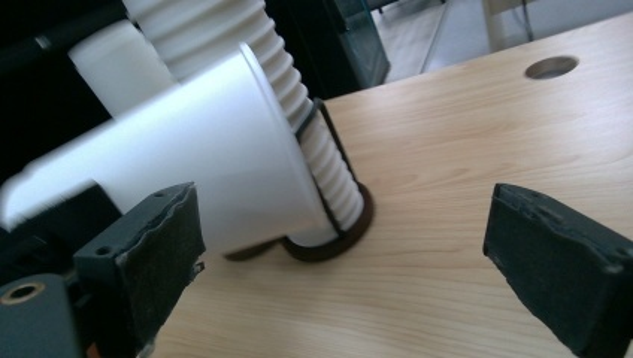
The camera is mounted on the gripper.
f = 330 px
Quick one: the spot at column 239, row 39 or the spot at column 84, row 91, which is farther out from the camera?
spot at column 84, row 91

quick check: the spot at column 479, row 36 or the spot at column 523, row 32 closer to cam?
spot at column 523, row 32

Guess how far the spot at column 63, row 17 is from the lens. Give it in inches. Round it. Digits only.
39

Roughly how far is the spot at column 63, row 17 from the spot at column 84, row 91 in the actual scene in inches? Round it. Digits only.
9

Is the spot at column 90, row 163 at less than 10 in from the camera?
yes

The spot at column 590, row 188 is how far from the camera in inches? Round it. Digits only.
9

